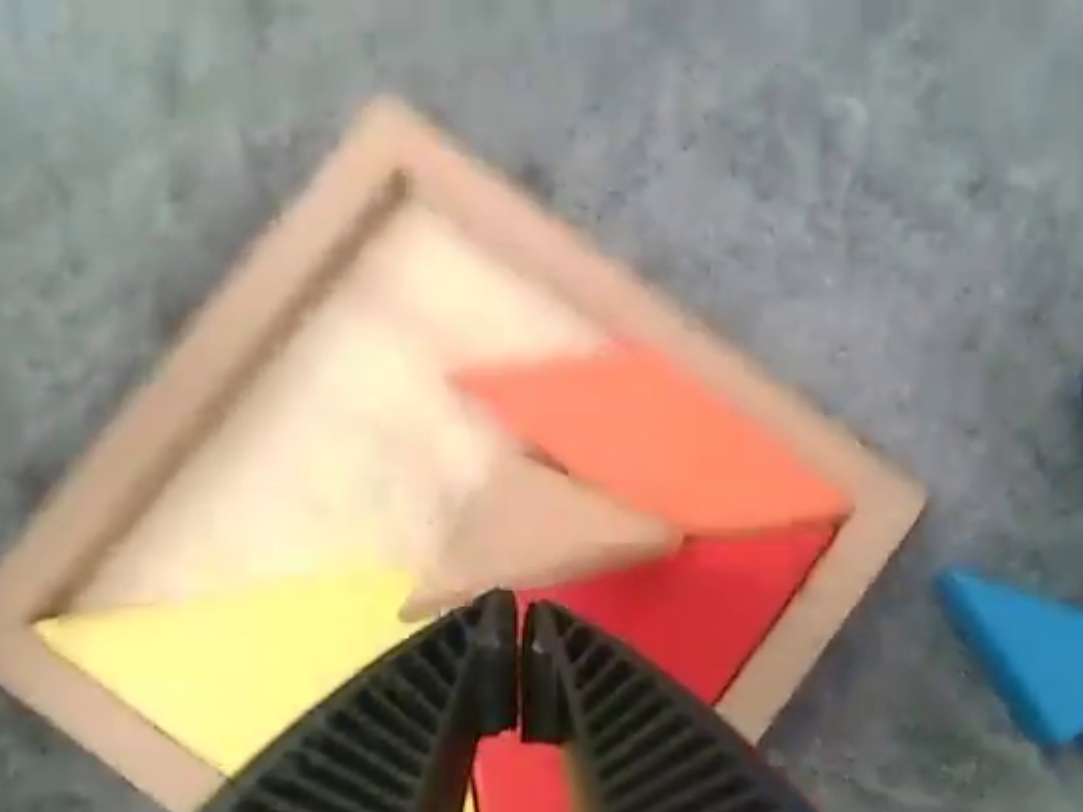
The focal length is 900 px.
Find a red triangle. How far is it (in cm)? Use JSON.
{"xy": [699, 607], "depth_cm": 15.7}
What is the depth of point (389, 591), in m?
0.160
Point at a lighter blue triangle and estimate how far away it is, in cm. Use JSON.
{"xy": [1068, 669], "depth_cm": 15.7}
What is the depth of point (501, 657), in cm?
11.5
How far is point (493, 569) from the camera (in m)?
0.157
